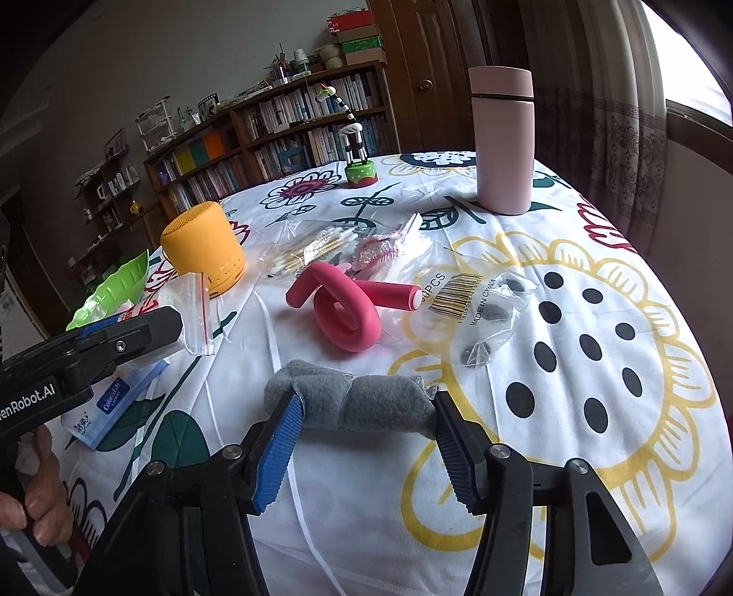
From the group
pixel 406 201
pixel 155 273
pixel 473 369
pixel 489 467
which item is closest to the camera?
pixel 489 467

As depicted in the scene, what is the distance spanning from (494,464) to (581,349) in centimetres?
11.5

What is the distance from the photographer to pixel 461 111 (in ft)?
3.87

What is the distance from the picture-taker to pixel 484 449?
0.249 feet

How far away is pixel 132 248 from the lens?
194.6 cm

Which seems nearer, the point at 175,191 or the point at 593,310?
the point at 593,310

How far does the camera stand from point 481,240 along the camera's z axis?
226 millimetres

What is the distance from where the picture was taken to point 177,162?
1.32m

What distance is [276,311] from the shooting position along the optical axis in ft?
0.70

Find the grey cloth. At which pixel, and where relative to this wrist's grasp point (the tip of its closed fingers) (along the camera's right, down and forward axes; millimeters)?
(353,404), offset (-7, -3, -15)

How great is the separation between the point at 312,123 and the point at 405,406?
4.959 feet

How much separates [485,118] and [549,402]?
246 mm

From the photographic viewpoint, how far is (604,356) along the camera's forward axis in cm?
12.6

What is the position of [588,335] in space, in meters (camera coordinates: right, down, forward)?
(0.139, 0.008, 0.139)

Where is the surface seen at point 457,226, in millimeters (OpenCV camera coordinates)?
(84, -91, 248)

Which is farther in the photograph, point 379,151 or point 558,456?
point 379,151

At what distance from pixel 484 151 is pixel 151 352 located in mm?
313

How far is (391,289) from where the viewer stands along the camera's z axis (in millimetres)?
160
